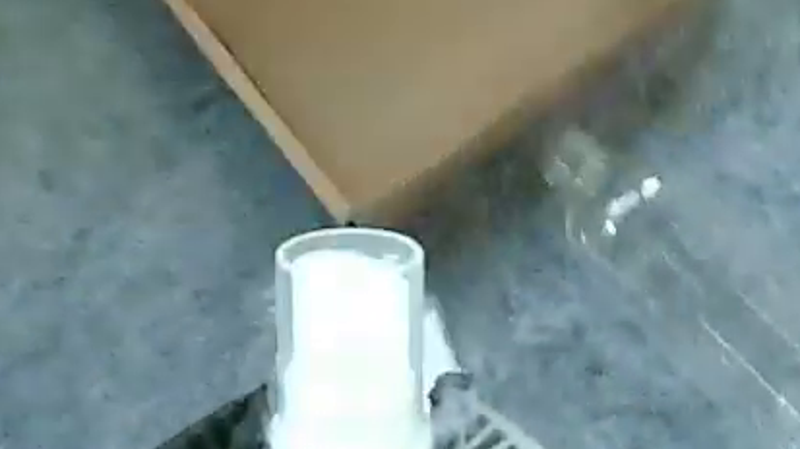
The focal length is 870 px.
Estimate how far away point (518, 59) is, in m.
0.292
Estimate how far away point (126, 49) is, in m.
0.322
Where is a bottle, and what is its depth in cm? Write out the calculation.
Location: (746, 328)
Edge pixels: (657, 337), (764, 236)
Size in pixels = sqrt((764 - 657)^2 + (337 - 236)^2) = 147 px
Actual size: about 4.5 cm
Distance from the camera = focal length * actual size / size in pixels = 870 * 4.5 / 147 = 26.6 cm
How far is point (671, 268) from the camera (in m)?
0.279
